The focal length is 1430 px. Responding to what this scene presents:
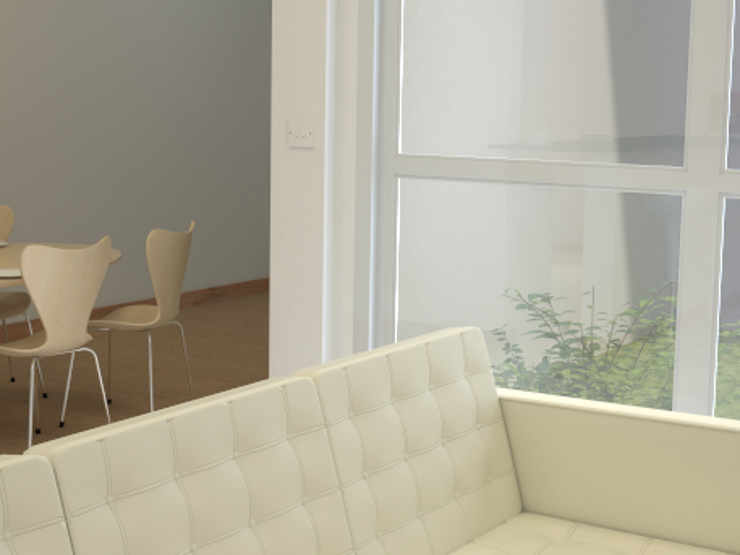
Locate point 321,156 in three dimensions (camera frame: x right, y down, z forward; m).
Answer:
(-0.19, -0.47, 5.56)

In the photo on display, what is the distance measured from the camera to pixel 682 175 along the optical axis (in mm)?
4959

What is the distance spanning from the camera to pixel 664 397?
16.7ft

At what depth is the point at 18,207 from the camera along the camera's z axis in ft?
27.9

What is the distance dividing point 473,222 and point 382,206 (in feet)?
1.30

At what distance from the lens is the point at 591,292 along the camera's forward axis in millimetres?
5195

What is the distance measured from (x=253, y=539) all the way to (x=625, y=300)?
2.64m

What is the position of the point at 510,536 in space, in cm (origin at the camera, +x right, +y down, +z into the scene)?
(35, 63, 349)

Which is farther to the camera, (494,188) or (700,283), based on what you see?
(494,188)

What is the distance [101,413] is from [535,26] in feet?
9.33

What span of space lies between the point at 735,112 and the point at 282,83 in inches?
69.9

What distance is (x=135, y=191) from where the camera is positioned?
30.7 ft

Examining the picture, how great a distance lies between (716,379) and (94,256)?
2518 mm

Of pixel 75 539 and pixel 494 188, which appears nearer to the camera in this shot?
pixel 75 539

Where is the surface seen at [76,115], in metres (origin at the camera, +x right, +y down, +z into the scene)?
(-1.79, -0.99, 8.84)

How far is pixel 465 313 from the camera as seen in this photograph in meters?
5.48

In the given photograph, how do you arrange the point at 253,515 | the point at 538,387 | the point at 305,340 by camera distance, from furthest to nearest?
the point at 305,340
the point at 538,387
the point at 253,515

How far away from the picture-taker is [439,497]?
338 centimetres

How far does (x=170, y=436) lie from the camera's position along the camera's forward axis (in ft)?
8.68

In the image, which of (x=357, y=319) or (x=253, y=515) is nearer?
(x=253, y=515)

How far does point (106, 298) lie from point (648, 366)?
4.90 metres

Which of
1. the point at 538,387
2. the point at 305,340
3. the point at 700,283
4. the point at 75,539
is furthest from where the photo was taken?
the point at 305,340

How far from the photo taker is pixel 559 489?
12.0 ft
